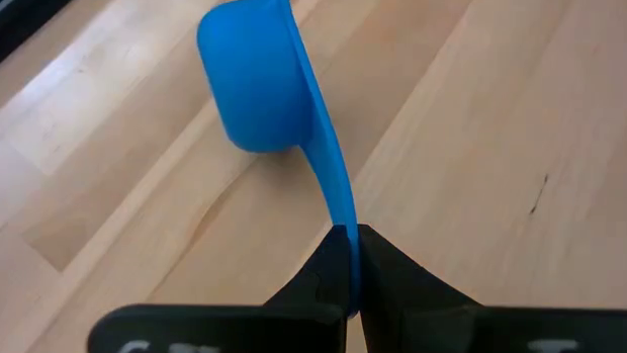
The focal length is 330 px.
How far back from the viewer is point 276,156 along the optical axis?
19.3 cm

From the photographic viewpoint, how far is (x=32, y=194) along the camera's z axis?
0.651 ft

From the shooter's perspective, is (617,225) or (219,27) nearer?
(219,27)

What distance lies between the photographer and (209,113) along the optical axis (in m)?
0.210

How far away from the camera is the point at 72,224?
188 mm

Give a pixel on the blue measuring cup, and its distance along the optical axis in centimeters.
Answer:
(257,76), 11.8 centimeters

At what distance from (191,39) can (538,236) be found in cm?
25.0

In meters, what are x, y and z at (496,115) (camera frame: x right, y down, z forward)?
(0.103, -0.034, 0.183)

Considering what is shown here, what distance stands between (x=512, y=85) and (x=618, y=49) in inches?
2.38

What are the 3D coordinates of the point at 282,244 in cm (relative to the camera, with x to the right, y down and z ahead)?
(-1.6, 3.6, 17.2)

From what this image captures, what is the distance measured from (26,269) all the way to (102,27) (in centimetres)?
17.7

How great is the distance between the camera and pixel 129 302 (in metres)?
0.167

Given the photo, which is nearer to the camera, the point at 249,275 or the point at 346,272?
the point at 346,272

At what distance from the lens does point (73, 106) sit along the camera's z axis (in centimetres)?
22.2

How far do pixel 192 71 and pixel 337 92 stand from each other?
102 mm

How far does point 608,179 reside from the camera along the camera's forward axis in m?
0.166

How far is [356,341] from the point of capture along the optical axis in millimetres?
148

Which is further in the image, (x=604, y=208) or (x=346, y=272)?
(x=604, y=208)
